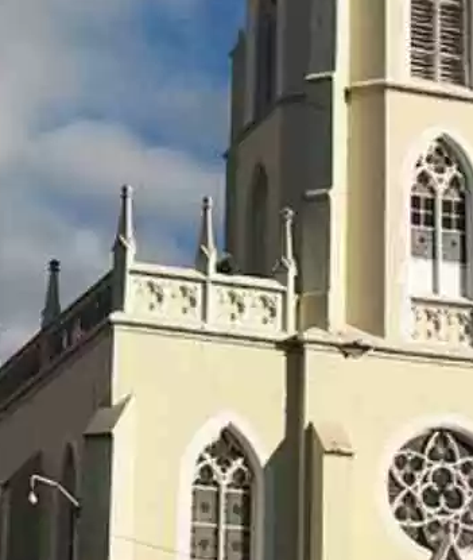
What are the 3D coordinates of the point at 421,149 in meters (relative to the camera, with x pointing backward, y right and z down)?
(-37.44, 3.55, -2.51)

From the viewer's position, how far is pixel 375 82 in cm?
3754

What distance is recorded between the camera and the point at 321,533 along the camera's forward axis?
110 ft

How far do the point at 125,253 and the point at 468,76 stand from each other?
8661mm

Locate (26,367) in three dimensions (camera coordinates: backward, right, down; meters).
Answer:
(-40.51, -4.37, 1.82)

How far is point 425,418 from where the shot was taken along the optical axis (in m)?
35.4

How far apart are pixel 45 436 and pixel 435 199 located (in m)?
8.84

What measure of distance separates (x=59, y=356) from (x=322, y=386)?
209 inches

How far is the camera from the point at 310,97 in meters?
37.4

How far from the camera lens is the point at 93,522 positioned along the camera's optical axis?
32.7 metres

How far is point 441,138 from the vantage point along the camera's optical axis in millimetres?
37719

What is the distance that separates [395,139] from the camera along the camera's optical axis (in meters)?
37.3

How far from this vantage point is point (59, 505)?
3703 centimetres

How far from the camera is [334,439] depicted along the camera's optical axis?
34173 millimetres

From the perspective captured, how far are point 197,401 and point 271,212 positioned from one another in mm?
5782

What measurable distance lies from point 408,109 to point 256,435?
293 inches

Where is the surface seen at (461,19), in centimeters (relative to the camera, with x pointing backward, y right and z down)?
(-3887, 449, -519)

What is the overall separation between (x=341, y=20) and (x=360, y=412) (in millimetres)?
7891
